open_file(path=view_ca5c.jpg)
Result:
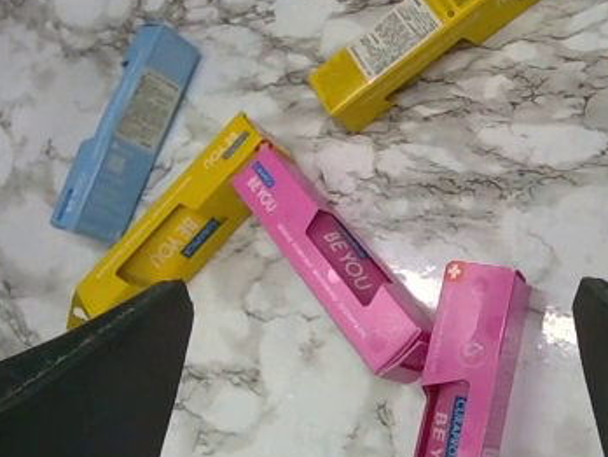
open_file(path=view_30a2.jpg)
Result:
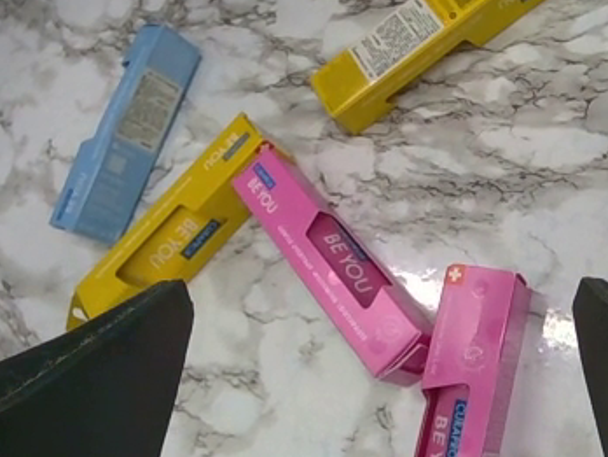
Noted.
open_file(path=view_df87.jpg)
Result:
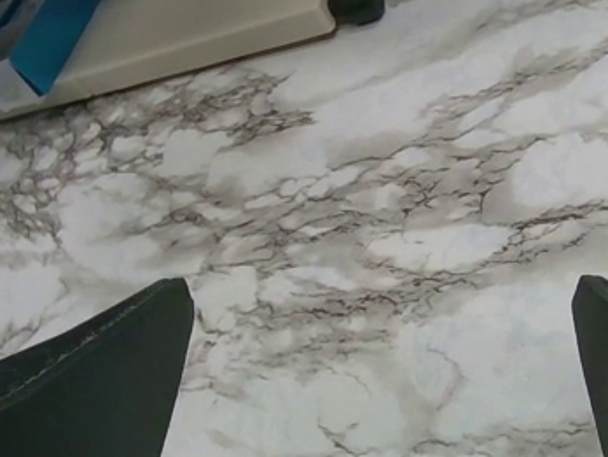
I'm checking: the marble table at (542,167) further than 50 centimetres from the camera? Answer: nope
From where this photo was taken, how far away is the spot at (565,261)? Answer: 29 centimetres
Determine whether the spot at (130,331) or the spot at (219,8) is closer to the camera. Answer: the spot at (130,331)
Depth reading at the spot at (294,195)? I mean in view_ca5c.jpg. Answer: 40 centimetres
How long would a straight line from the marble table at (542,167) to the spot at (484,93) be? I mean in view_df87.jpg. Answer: 7 centimetres
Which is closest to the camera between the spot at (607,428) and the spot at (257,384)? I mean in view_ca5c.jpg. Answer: the spot at (607,428)
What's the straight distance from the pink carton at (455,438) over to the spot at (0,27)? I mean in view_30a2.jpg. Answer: 61 centimetres
